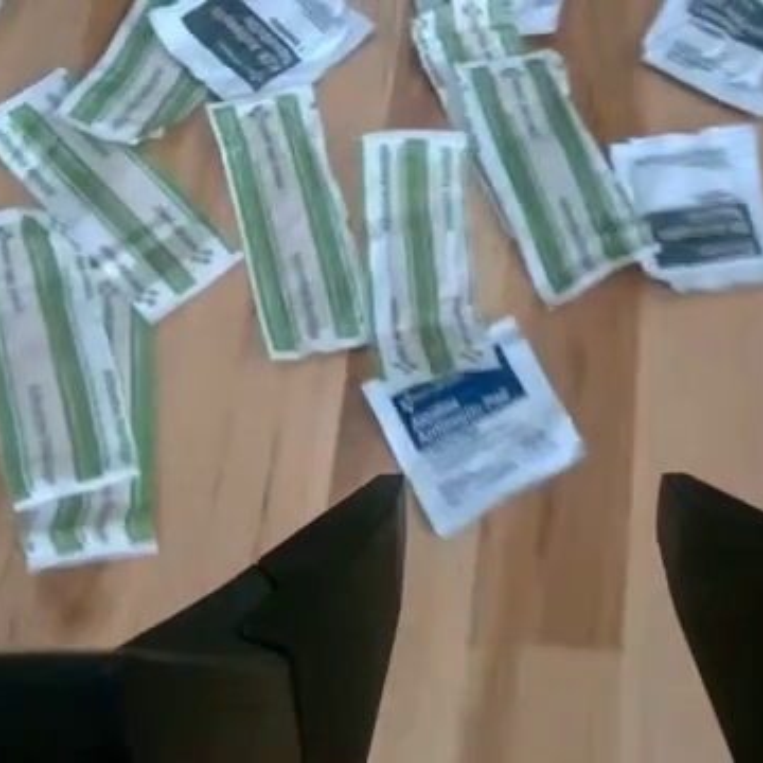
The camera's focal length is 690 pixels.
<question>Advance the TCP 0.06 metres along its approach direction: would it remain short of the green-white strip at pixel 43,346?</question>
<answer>Yes</answer>
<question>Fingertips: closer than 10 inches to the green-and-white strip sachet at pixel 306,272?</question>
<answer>Yes</answer>
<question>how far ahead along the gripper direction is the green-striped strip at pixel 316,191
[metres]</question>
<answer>About 0.13 metres.</answer>
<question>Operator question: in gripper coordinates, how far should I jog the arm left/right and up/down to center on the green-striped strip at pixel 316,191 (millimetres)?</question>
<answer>Move the gripper 61 millimetres left and 35 millimetres up.</answer>
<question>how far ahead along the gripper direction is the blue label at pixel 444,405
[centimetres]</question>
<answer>9 centimetres in the pointing direction.</answer>
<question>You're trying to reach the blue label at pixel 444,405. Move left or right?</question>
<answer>My answer: left.</answer>
